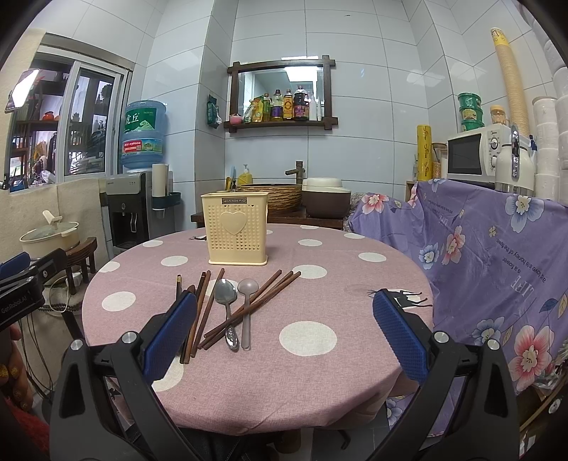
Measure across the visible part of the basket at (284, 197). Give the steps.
True size ≈ 14.2 cm
Edge pixels: (269, 184), (269, 212)
Size in the image = 212 - 184 = 28 px
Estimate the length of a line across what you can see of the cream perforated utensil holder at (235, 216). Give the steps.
True size ≈ 13.2 cm
Edge pixels: (206, 228), (266, 228)
Size in the image = 266 - 206 = 60 px
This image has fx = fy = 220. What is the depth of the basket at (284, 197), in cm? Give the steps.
Distance = focal length × true size / size in the image = 220 × 14.2 / 28 = 111.6 cm
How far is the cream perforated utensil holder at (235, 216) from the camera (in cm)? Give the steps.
Distance = focal length × true size / size in the image = 220 × 13.2 / 60 = 48.4 cm
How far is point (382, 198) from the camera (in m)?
0.94
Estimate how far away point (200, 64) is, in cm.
95.8
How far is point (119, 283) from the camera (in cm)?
34.1
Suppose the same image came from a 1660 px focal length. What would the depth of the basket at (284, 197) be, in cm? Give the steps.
Distance = focal length × true size / size in the image = 1660 × 14.2 / 28 = 841.9 cm
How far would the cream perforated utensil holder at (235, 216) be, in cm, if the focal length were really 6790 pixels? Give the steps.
Distance = focal length × true size / size in the image = 6790 × 13.2 / 60 = 1493.8 cm
